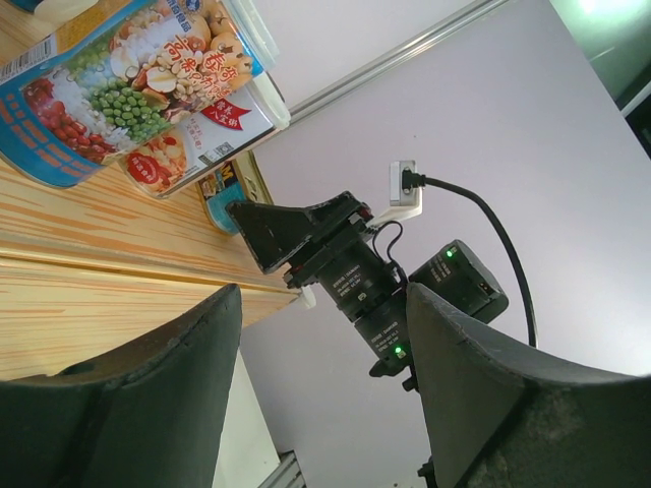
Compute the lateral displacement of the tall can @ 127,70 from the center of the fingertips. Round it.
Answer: Left 9 cm.
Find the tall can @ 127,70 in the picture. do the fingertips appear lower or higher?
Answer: Lower.
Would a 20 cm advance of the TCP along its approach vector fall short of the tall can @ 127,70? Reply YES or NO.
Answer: NO.
